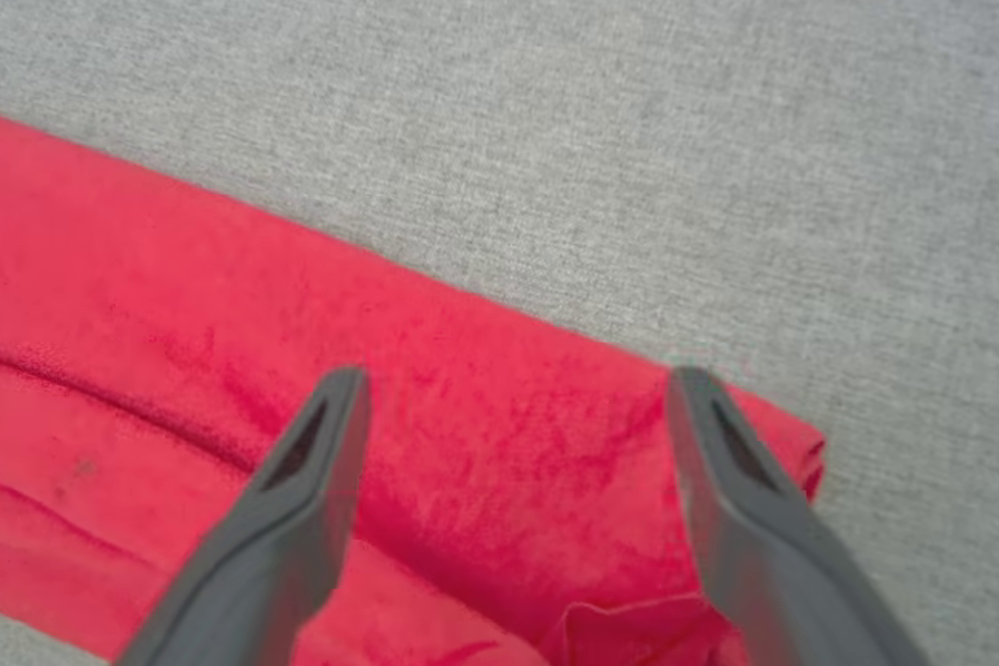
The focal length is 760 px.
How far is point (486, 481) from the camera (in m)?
0.18
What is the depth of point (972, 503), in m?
0.17
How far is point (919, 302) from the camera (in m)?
0.18
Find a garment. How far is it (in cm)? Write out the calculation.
Position in the image: (65, 307)
Edges: (42, 631), (229, 199)
Size in pixels = √((229 − 42)² + (631 − 199)²) = 471 px
True size ≈ 12.4 cm
Distance = focal length × true size ÷ size in pixels = 760 × 12.4 ÷ 471 = 20.0 cm
